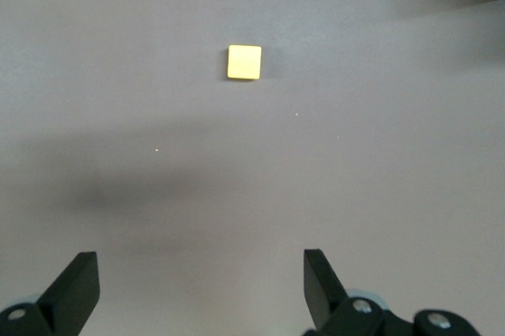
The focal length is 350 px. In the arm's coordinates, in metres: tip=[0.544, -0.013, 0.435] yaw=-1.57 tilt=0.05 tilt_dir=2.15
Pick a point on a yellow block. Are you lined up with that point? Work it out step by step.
Yellow block: at (245, 58)
Spot straight below the gripper: (226, 128)
Error right in the image ≈ 0.033 m
Error up in the image ≈ 0.114 m
Image right, in the arm's axes = (cos(yaw), sin(yaw)) = (cos(-1.57), sin(-1.57)) = (0.001, -1.000)
Image up, in the arm's axes = (-sin(yaw), cos(yaw)) = (1.000, 0.001)
Move = error right × image right + error up × image up = 0.033 × (0.001, -1.000) + 0.114 × (1.000, 0.001) = (0.114, -0.033) m
Goal = tip + move = (0.544, -0.013) + (0.114, -0.033) = (0.658, -0.046) m
Length of the move = √(0.114² + (-0.033)²) = 0.119 m
Lined up (within 0.02 m)? 0.119 ≥ 0.02, so no
